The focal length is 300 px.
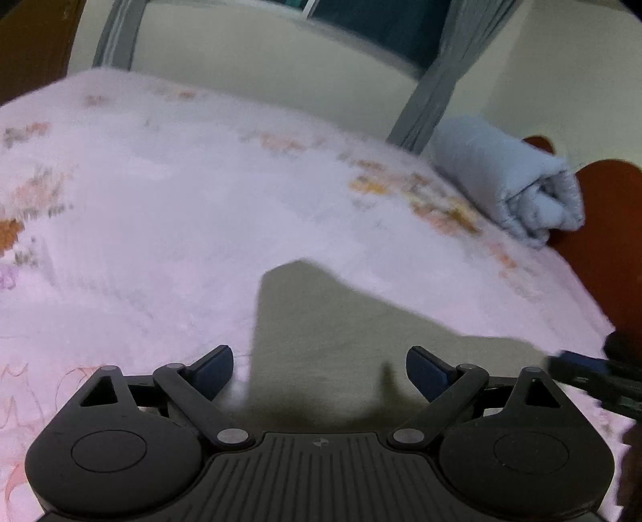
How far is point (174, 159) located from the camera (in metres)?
0.362

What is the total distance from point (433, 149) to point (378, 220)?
91.5 cm

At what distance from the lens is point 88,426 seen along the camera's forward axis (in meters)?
0.050

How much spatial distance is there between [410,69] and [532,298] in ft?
4.844

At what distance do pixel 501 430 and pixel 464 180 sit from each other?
1.057 metres

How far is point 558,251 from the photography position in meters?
0.948

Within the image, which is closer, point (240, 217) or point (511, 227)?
point (240, 217)

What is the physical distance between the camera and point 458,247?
50.5 cm

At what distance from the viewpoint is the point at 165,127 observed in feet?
1.480

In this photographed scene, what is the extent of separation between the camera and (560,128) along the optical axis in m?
0.968

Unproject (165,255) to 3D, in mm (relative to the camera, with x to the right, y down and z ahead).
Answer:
(-131, -19, 228)

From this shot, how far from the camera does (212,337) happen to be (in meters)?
0.189

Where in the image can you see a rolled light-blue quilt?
[510, 180]

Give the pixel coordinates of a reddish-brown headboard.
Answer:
(602, 224)

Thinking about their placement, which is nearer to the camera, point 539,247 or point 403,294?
point 403,294

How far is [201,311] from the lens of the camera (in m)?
0.202

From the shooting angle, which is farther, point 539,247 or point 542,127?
point 542,127

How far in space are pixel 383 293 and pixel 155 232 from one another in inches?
9.13

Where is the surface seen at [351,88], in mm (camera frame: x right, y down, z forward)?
(160, -1005, 1362)

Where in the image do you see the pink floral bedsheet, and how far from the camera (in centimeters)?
[160, 200], 28.2 centimeters
